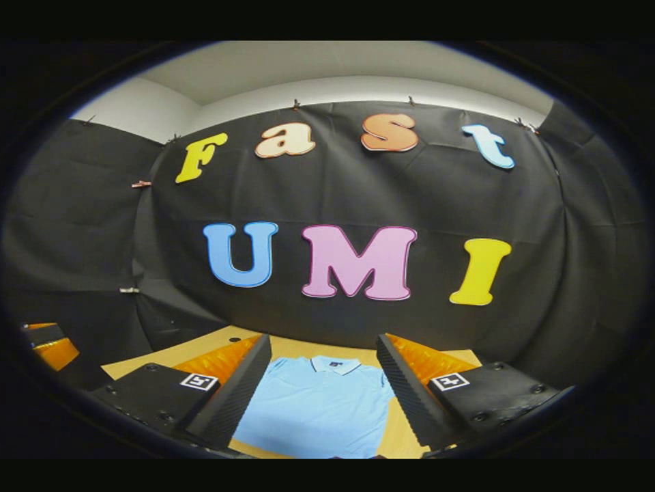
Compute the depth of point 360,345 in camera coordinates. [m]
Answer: 0.714m
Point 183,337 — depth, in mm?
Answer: 734mm
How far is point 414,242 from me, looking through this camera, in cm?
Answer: 62.4cm
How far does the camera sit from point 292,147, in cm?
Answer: 69.7cm
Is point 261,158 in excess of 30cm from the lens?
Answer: Yes
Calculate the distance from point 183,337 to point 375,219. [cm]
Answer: 107.7cm
